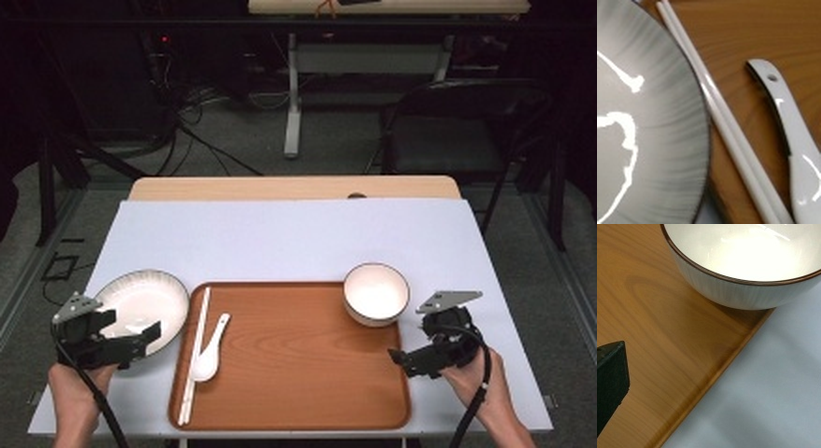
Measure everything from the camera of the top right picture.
proximity winner the point at 695,158 vs the point at 802,109 = The point at 695,158
proximity winner the point at 645,145 vs the point at 747,58 = The point at 645,145
sensor-to-point at 790,144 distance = 0.204 m
point-to-point distance the point at 601,60–the point at 747,58 = 0.097 m
distance from camera to the point at 655,116 = 0.181 m
depth to the point at 601,60 = 0.190 m
